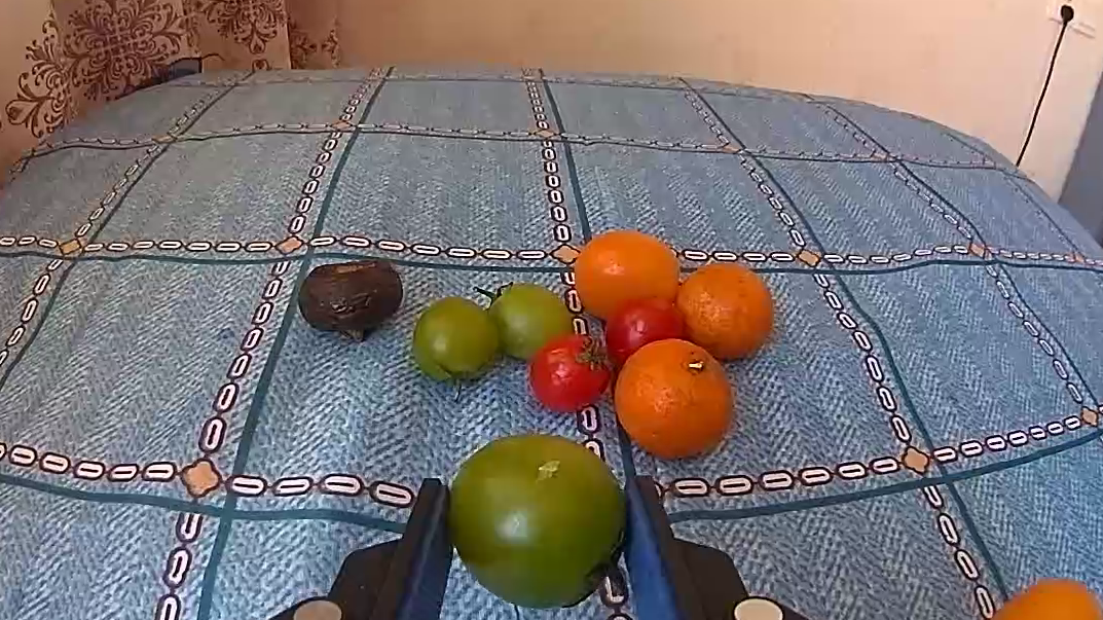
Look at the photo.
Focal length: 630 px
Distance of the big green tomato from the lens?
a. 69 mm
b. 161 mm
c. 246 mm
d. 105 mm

d. 105 mm

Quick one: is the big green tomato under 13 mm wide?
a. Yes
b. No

b. No

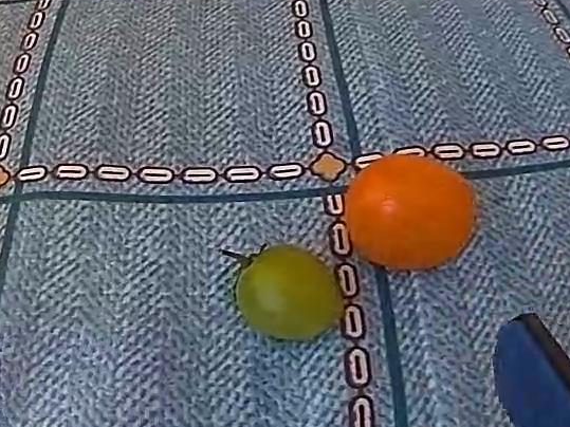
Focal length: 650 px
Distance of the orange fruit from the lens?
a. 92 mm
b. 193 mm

b. 193 mm

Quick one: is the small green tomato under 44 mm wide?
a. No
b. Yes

b. Yes

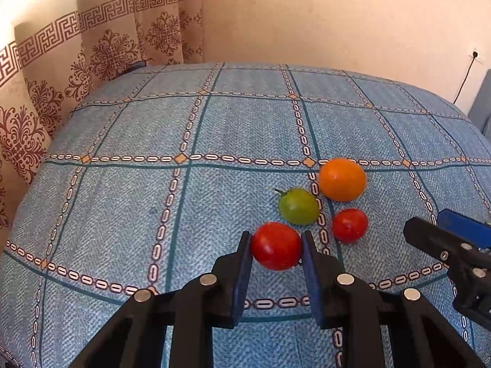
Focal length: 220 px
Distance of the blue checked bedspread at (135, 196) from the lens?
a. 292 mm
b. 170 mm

b. 170 mm

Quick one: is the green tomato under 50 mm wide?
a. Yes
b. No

a. Yes

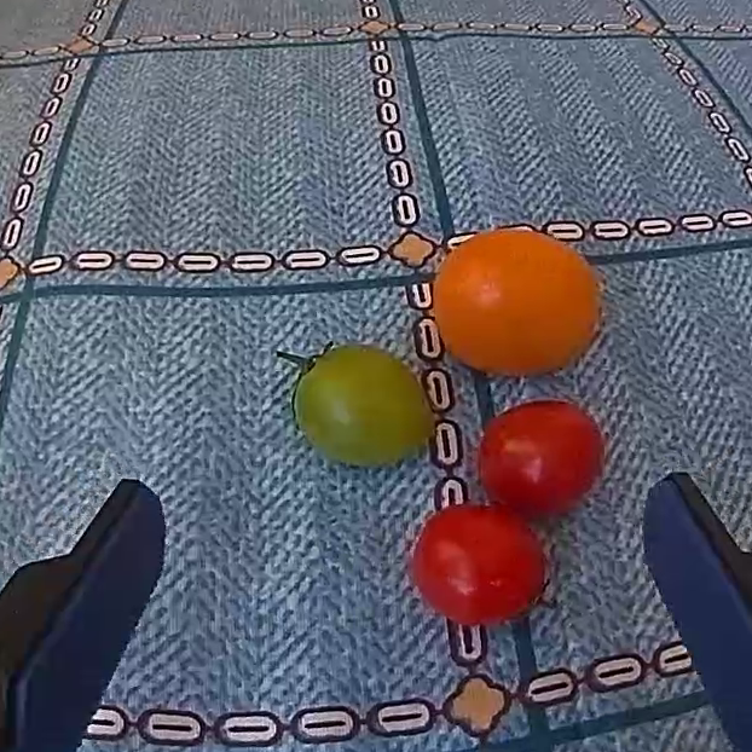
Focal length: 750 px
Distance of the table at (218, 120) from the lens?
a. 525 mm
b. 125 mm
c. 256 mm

c. 256 mm

